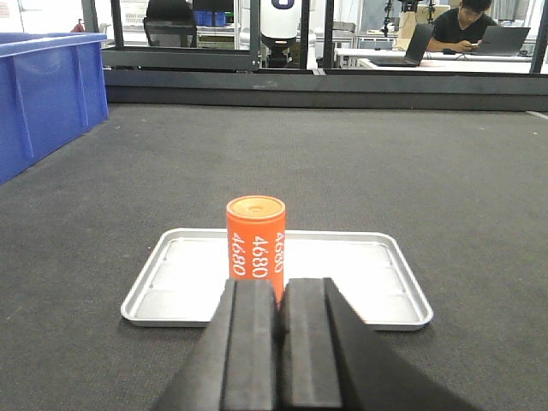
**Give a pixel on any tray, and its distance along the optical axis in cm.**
342,274, 38.1 centimeters

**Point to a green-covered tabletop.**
I'd need a view that shows the green-covered tabletop, and this one doesn't.

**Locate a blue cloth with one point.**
No blue cloth in view, so I can't say.

